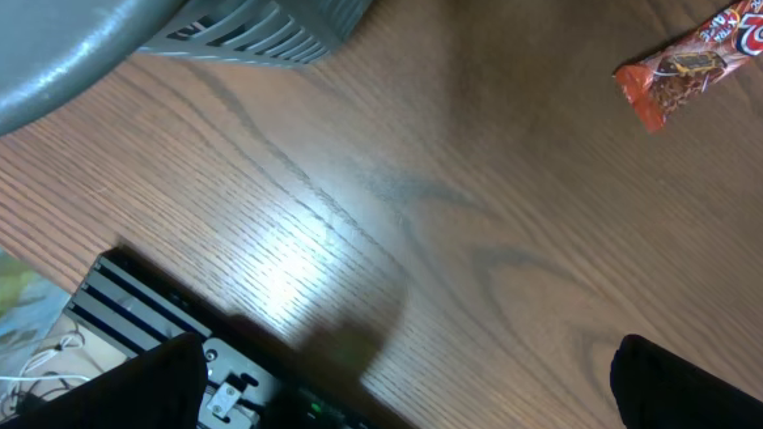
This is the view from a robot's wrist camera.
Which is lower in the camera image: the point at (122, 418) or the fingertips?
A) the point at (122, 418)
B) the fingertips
A)
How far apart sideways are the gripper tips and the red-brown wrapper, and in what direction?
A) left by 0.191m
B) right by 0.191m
B)
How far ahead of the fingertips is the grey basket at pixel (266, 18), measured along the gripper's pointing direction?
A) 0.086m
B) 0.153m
A)
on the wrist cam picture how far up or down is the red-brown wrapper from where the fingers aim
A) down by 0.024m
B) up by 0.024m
B)
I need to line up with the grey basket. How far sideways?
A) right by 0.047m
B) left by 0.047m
B)
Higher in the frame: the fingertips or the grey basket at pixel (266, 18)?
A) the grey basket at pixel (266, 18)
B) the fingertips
A)
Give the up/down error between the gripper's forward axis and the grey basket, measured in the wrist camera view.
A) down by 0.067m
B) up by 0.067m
B)
